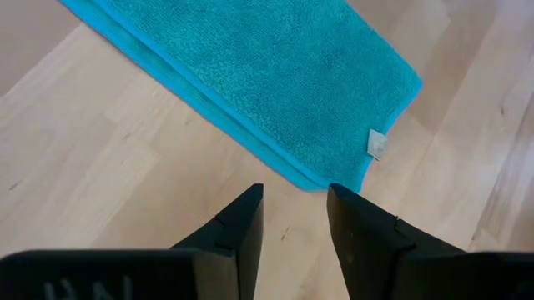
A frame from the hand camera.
TCP to the small white tag along tool axis (inches): 5.2
the small white tag lateral offset from jaws (inches): right 3.4
